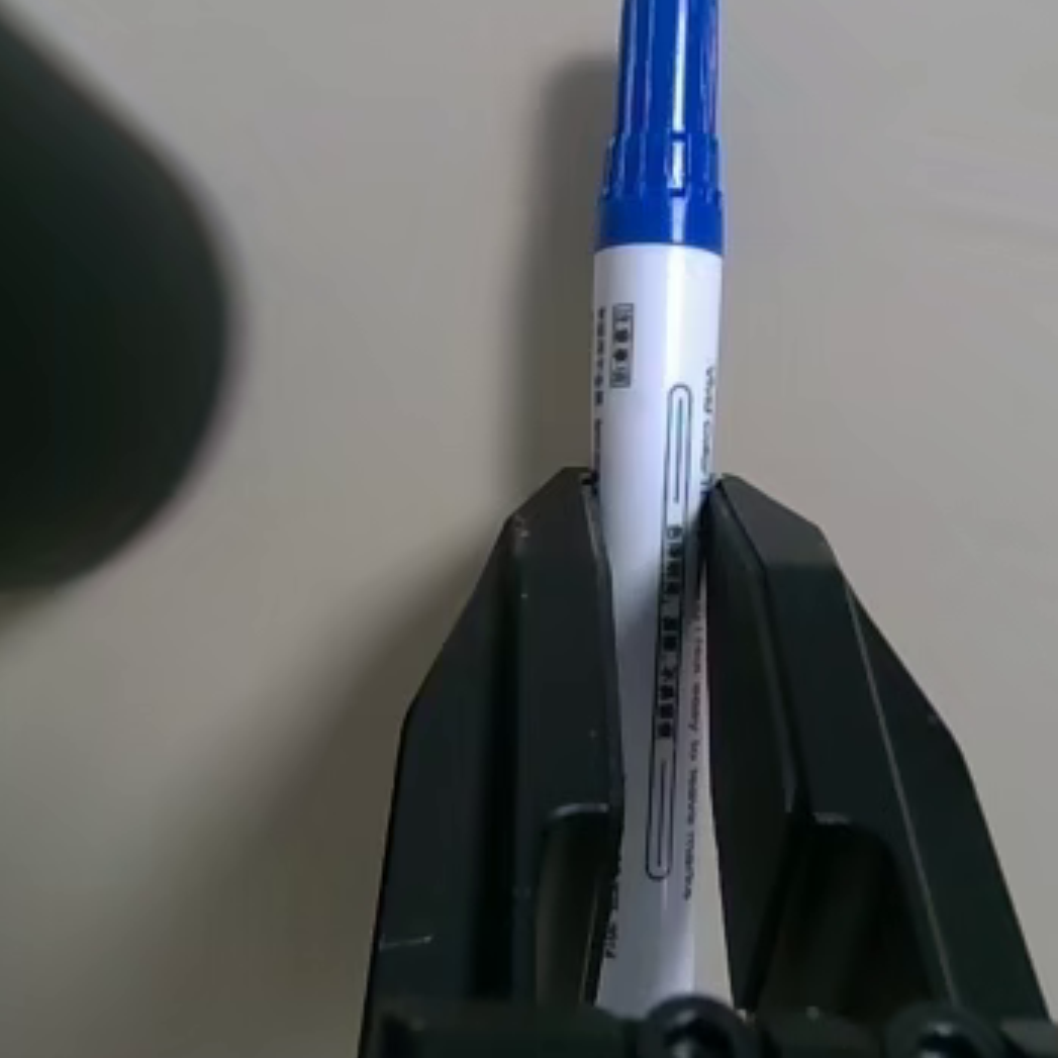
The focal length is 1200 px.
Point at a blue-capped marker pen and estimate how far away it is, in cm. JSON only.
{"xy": [656, 259], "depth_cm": 11.8}
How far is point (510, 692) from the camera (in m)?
0.092
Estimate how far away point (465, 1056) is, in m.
0.058
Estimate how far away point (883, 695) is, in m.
0.092
